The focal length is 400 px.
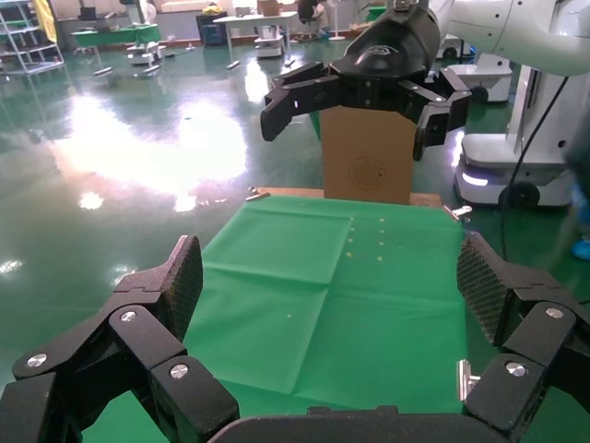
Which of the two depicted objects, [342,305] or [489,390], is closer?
[489,390]

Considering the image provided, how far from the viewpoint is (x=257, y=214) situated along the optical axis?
41.25 inches

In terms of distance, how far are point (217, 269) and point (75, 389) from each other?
2.567ft

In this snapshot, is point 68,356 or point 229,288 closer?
point 68,356

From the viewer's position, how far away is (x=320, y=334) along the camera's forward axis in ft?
2.36

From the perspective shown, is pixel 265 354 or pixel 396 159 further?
pixel 396 159

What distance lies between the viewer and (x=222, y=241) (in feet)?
3.11

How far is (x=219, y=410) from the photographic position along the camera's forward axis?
0.08 meters

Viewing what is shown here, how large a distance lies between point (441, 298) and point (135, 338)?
2.559ft

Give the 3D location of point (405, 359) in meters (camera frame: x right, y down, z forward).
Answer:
(0.187, 0.234, 0.673)

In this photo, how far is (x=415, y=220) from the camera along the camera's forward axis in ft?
3.40

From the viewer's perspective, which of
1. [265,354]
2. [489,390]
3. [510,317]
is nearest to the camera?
[489,390]

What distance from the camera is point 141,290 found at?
12.0 centimetres

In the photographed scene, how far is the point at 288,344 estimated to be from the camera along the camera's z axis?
0.70 meters

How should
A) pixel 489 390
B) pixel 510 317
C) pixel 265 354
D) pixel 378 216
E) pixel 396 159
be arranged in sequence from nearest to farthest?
pixel 489 390
pixel 510 317
pixel 265 354
pixel 378 216
pixel 396 159

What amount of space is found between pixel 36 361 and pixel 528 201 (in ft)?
7.90

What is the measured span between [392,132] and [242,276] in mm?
1102

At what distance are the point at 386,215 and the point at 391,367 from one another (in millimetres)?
475

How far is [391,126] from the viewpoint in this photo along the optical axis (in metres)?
1.68

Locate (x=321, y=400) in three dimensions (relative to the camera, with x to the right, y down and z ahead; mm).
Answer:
(41, 274, 611)

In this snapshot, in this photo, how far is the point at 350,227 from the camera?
3.291 feet

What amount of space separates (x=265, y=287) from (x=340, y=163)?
3.596ft

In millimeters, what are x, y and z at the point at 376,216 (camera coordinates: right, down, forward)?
(214, -13, 1049)
